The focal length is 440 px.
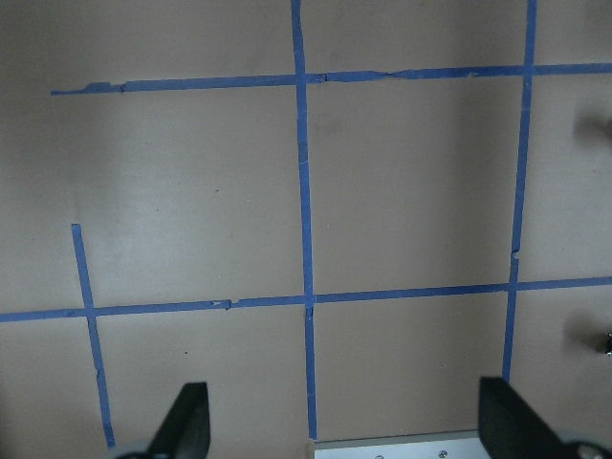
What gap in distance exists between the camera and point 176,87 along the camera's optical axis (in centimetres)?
45.0

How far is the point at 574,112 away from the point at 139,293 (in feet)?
1.686

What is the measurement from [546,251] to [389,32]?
301 millimetres

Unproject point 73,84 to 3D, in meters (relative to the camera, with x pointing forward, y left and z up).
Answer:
(0.444, 0.235, 0.145)

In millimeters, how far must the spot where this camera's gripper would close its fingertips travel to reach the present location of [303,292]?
348

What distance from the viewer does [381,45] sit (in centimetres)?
45.0

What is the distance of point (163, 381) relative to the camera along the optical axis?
52.5 centimetres

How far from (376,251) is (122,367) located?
1.063 ft

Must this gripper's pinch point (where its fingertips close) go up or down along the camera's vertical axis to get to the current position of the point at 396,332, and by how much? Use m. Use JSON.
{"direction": "down", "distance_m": 0.064}

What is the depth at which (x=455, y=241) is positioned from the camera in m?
0.502

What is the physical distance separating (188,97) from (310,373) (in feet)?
1.117

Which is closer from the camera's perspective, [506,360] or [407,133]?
[407,133]

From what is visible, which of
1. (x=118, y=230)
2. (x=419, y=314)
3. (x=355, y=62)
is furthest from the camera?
(x=419, y=314)

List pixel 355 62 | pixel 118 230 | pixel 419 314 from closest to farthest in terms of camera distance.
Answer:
pixel 355 62, pixel 118 230, pixel 419 314

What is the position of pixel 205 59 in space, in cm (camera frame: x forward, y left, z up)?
(44.5, 10.3, 17.0)

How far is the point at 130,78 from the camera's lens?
1.461 ft

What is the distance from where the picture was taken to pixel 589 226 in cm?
50.6

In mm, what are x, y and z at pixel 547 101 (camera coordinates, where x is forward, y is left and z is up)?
(470, -254, 136)

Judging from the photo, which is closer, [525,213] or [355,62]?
[355,62]

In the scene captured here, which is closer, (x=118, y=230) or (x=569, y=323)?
(x=118, y=230)

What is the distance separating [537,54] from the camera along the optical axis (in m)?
0.459

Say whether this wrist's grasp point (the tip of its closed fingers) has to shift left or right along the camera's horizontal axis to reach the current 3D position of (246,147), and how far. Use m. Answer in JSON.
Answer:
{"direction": "left", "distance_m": 0.077}

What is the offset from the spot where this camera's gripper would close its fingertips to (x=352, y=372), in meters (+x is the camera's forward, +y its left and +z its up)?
(0.375, -0.042, -0.114)

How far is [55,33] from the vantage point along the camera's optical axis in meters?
0.432

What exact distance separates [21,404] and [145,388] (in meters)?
0.149

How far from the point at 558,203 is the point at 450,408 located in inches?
10.97

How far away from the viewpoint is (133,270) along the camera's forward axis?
492 millimetres
